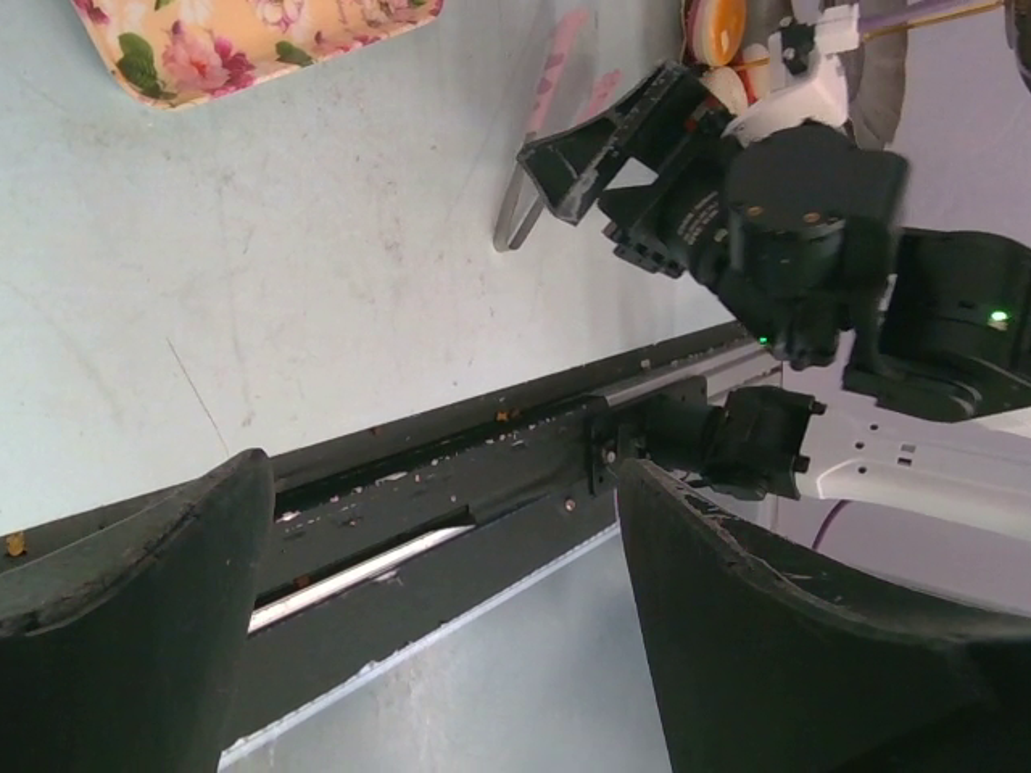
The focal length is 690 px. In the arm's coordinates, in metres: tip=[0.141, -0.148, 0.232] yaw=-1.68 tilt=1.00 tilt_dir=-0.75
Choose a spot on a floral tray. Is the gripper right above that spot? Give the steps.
Floral tray: at (189, 49)
Going straight down, the gripper lands at: (103, 375)
Gap right in the picture ≈ 0.047 m
Gap up in the picture ≈ 0.151 m
Picture right, in the arm's axes = (cos(yaw), sin(yaw)) = (cos(-1.68), sin(-1.68)) = (-0.109, -0.994)
Picture up, in the arm's axes = (-sin(yaw), cos(yaw)) = (0.994, -0.109)
Move = gap right × picture right + gap up × picture up = 0.047 × (-0.109, -0.994) + 0.151 × (0.994, -0.109) = (0.145, -0.063) m
Goal = tip + move = (0.141, -0.148) + (0.145, -0.063) = (0.286, -0.211) m
Length of the move = √(0.145² + (-0.063)²) = 0.158 m
Lined up (within 0.02 m)? 0.158 ≥ 0.02, so no
